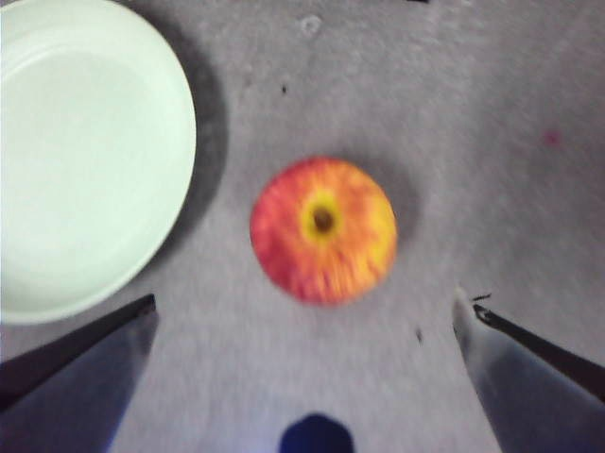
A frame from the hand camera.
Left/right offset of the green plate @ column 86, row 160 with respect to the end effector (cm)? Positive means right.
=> -14.4
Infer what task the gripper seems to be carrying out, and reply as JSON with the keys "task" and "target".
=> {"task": "reaching to pick up a piece of fruit, possibly to put it on the plate", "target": "apple"}
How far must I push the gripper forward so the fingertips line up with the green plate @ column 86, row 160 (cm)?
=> 15.9
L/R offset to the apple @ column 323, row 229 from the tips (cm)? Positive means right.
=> +0.7
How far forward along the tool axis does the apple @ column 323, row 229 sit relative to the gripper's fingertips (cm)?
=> 6.4
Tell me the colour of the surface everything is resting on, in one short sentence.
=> The surface is grey.
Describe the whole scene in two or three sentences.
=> A red and yellow apple sits on a grey, slightly marked surface, seen from above. A pale round plate is partly in view at the upper left. The two fingers of a gripper reach in from the lower left and lower right corners, with a dark rounded object between them at the bottom edge.
